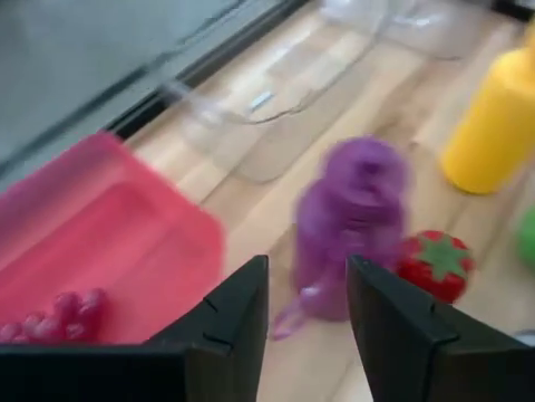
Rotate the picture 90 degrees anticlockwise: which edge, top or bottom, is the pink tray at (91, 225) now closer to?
Bottom.
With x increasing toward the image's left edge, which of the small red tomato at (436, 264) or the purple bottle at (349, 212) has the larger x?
The purple bottle.
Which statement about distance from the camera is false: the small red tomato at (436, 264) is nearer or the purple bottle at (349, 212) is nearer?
The small red tomato is nearer.
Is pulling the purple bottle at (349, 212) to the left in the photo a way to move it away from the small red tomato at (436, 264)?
Yes.
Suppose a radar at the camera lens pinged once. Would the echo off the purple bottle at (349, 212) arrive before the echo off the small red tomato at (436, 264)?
Yes.
